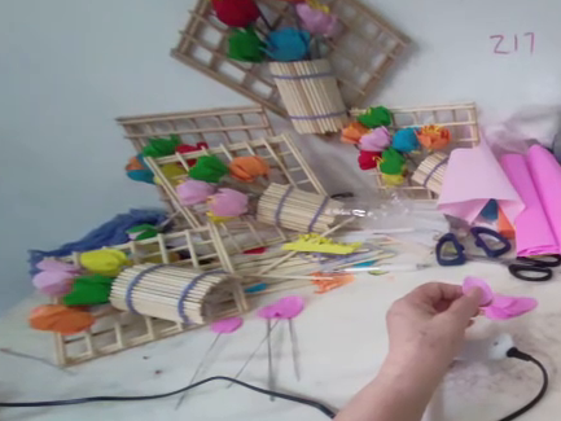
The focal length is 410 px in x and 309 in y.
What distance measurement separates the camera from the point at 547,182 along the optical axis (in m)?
0.489

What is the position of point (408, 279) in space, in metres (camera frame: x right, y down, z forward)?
(0.139, 0.103, 0.485)

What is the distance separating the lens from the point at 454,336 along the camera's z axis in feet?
0.813

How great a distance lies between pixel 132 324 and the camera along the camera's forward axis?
22.55 inches

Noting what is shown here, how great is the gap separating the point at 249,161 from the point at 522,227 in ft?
1.269

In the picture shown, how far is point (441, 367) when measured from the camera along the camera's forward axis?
23.7cm

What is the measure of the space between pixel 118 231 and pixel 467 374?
676 mm

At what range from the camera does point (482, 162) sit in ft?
1.701

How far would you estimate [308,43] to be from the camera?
2.118 ft

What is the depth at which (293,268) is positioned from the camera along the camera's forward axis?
58.5cm

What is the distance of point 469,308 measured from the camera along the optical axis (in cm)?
27.3

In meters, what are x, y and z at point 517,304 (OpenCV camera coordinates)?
(0.220, 0.117, 0.355)

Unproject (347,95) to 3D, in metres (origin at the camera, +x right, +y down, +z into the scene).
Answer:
(0.100, -0.223, 0.685)

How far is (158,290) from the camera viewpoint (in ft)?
1.725

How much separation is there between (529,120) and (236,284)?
0.489 meters

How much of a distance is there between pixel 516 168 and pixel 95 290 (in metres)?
0.545

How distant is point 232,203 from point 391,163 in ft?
0.724
